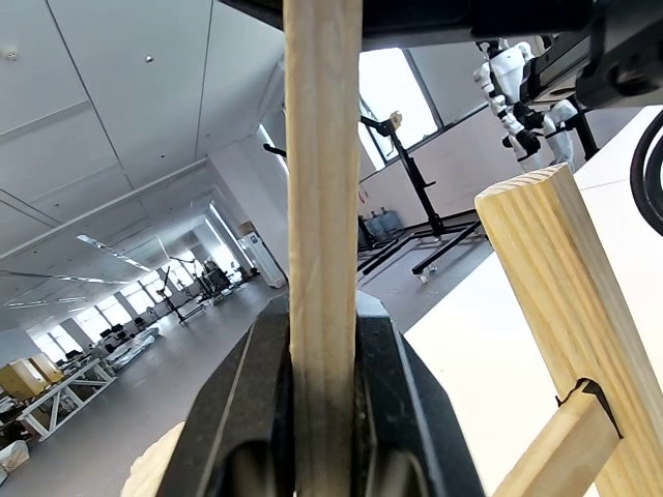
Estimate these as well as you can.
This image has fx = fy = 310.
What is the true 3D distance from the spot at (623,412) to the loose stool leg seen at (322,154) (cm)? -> approximately 16.9 centimetres
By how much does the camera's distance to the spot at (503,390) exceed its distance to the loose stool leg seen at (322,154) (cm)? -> approximately 27.8 centimetres
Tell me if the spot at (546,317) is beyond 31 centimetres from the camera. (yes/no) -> no
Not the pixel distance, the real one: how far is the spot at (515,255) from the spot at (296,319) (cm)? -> approximately 12.2 centimetres
